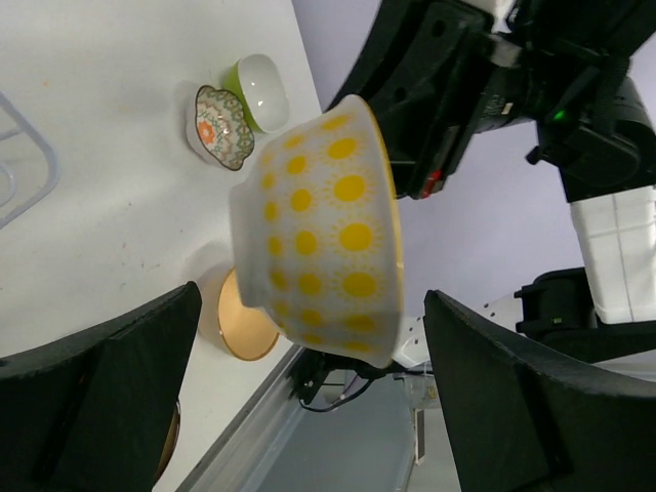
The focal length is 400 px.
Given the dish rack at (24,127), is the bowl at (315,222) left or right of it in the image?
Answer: Right
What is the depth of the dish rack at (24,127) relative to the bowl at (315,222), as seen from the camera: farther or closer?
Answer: Farther
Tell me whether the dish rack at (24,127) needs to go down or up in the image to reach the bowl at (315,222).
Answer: Down
